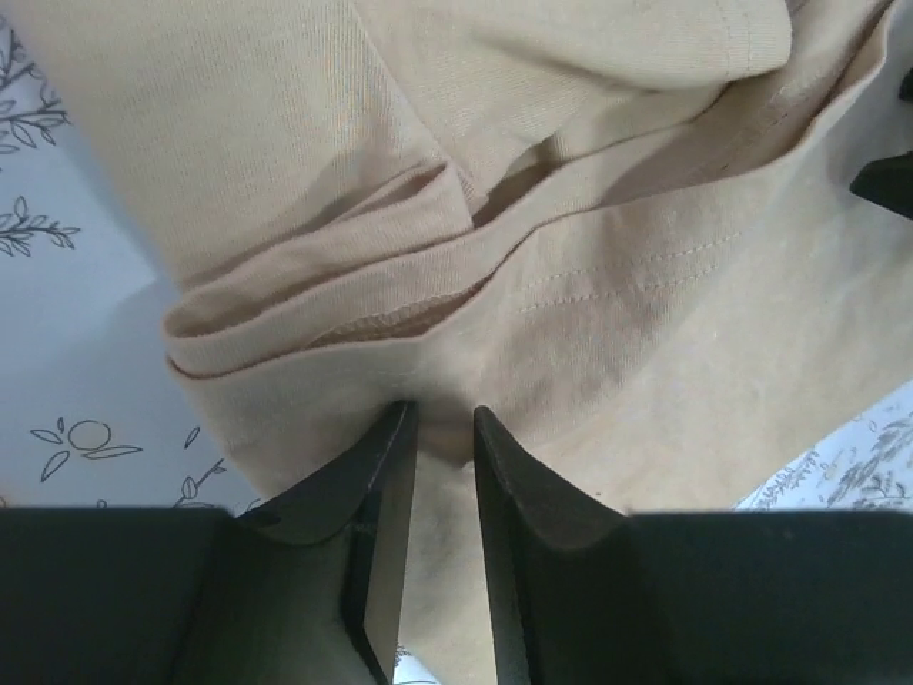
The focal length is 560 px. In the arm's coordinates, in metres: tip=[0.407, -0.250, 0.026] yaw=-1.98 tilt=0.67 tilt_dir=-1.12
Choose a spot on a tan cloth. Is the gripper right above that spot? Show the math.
Tan cloth: pixel (524, 207)
Where the gripper would land: (440, 415)
Offset right in the picture ≈ 0.019 m
Offset up in the picture ≈ 0.054 m
Picture right, in the arm's axes = (cos(yaw), sin(yaw)) = (cos(-1.98), sin(-1.98)) = (-0.398, -0.917)
Picture up, in the arm's axes = (-sin(yaw), cos(yaw)) = (0.917, -0.398)
Move = offset right × picture right + offset up × picture up = 0.019 × (-0.398, -0.917) + 0.054 × (0.917, -0.398) = (0.042, -0.039) m
Target = tip + move = (0.407, -0.250) + (0.042, -0.039) = (0.449, -0.289) m
Distance to move = √(0.042² + (-0.039)²) = 0.057 m
Lined up (within 0.02 m)? 0.057 ≥ 0.02, so no
